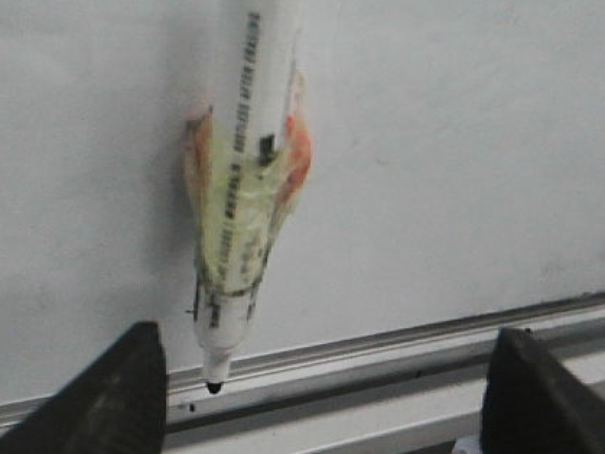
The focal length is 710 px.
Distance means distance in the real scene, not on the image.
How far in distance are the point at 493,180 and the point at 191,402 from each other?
0.376 feet

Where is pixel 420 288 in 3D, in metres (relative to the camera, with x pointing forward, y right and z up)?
(0.234, 0.039, -0.020)

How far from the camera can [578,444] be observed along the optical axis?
82 mm

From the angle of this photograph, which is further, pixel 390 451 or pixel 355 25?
pixel 390 451

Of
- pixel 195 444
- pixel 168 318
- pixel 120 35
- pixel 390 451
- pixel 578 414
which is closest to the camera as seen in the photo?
pixel 578 414

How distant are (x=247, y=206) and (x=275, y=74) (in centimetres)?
3.1

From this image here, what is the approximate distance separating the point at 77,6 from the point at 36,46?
11 millimetres

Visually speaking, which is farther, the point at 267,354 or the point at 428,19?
the point at 267,354

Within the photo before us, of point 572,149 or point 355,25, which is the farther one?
point 572,149

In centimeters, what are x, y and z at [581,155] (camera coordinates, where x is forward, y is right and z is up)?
(21.6, 8.6, 2.2)

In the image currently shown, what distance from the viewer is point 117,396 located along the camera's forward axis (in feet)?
0.30

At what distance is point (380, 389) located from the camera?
10.67 inches

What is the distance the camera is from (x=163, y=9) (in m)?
0.14

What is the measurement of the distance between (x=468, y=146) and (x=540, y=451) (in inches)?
4.58

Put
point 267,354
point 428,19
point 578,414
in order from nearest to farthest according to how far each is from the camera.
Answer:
point 578,414 → point 428,19 → point 267,354

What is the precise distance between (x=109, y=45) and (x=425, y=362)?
16.4cm

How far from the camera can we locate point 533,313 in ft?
0.88

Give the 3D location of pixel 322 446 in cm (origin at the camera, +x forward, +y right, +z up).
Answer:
(27.2, 0.8, -8.1)

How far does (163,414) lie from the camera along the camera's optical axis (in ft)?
0.36

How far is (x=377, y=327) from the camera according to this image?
24.1cm

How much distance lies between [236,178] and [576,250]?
152mm

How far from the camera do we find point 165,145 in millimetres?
165

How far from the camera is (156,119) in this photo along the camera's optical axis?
0.522ft
